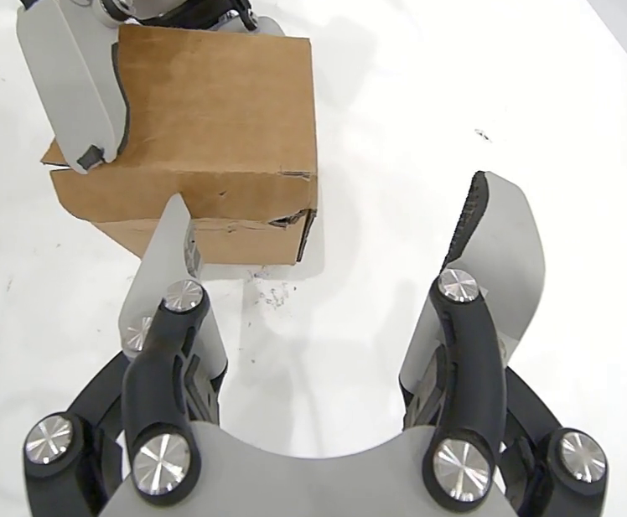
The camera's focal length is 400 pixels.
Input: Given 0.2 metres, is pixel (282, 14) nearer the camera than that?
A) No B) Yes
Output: A)
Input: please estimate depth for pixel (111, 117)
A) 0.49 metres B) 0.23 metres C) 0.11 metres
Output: C)
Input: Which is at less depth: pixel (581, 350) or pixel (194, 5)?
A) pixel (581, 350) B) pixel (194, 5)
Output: B)
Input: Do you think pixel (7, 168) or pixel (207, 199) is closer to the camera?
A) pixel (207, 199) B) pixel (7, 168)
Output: A)
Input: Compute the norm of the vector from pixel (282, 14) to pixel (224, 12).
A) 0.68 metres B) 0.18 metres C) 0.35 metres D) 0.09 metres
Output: D)
